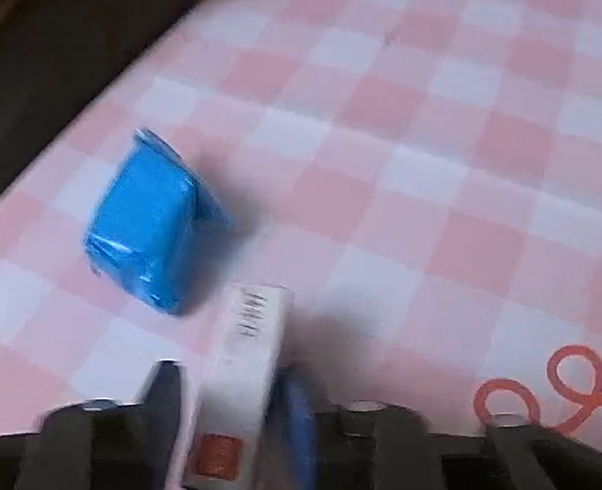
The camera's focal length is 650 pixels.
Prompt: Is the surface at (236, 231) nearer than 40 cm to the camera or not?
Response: Yes.

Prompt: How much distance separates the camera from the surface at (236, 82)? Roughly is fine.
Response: 25 cm.

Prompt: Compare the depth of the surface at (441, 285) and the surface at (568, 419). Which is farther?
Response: The surface at (441, 285).

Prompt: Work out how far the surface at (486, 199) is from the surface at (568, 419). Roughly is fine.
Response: 8 cm.

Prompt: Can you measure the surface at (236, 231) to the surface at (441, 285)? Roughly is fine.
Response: 7 cm.

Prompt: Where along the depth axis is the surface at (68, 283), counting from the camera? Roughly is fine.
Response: 20 cm.

